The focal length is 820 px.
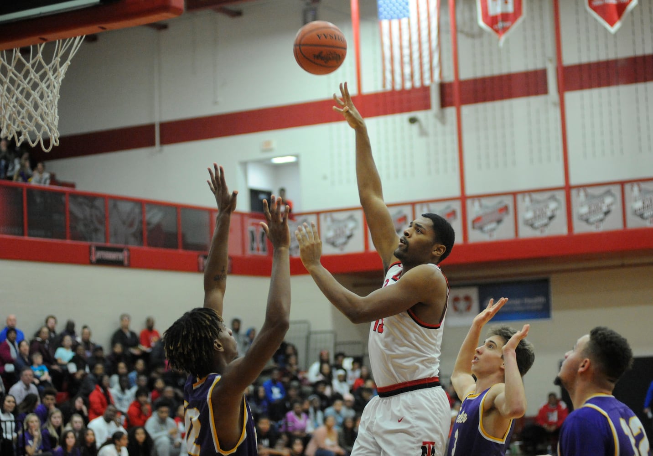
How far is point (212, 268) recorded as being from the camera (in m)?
4.50

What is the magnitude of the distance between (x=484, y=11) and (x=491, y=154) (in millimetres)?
3785

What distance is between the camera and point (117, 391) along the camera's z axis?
1343 centimetres

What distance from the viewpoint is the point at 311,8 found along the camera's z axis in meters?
22.3

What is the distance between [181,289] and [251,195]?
233 inches

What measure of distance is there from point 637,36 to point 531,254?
20.3 ft

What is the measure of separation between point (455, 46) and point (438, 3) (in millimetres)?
1086

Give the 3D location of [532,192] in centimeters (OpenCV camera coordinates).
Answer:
(433, -74, 1731)

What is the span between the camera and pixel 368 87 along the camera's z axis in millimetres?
21812

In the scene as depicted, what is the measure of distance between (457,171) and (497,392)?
55.1ft

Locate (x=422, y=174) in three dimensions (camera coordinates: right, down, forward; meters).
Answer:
(2.47, -1.37, 21.06)

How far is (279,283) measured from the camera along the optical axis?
3.56 m

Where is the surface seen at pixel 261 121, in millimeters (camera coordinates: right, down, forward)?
(-1818, -2946, 22891)

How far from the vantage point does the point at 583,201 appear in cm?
1725

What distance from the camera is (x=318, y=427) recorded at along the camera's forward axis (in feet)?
46.1

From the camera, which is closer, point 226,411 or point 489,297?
point 226,411

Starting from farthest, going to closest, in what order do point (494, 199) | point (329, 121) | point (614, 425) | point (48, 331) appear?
point (329, 121) → point (494, 199) → point (48, 331) → point (614, 425)

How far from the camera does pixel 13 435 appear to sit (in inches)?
425

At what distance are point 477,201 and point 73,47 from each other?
12.0 m

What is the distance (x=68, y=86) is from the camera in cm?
2489

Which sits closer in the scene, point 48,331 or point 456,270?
point 48,331

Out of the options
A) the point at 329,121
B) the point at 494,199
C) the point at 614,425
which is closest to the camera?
the point at 614,425

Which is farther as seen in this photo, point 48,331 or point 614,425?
point 48,331
